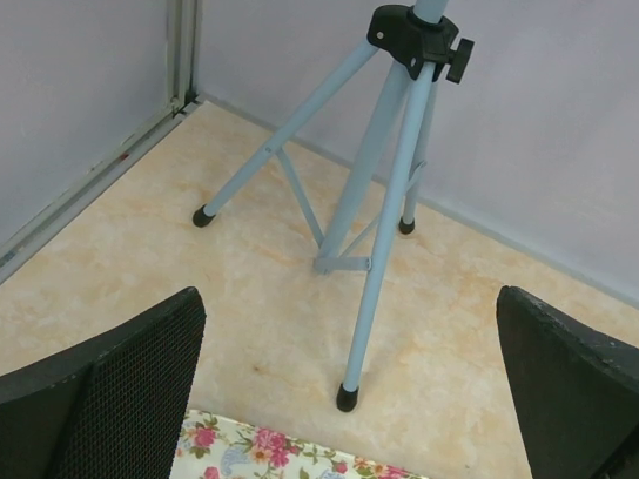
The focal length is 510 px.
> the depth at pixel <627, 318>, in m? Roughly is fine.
0.63 m.
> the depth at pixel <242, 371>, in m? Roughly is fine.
0.47 m.
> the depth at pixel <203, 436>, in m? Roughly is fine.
0.43 m.
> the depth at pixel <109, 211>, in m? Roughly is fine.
0.55 m.
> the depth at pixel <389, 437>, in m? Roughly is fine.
0.47 m.
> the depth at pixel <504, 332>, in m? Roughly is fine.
0.14 m.
